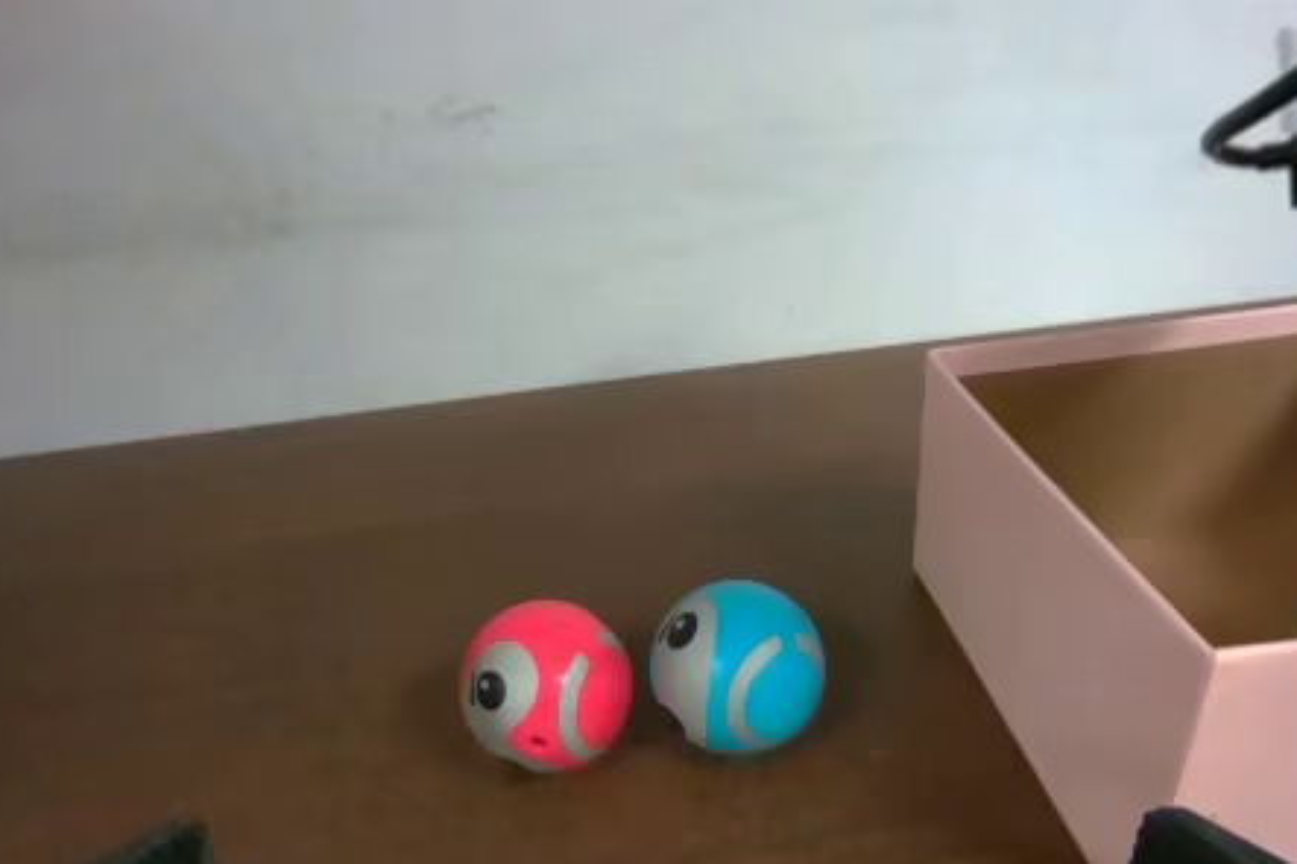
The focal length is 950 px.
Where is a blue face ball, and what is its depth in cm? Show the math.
Pixel: (736, 657)
Endpoints: (651, 666), (824, 666)
Size in pixels = 824 - 651 = 173 px
Real size ~ 5.7 cm
Depth = focal length * real size / size in pixels = 950 * 5.7 / 173 = 31.3 cm
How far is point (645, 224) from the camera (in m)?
0.577
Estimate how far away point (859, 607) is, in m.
0.404
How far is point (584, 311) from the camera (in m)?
0.600
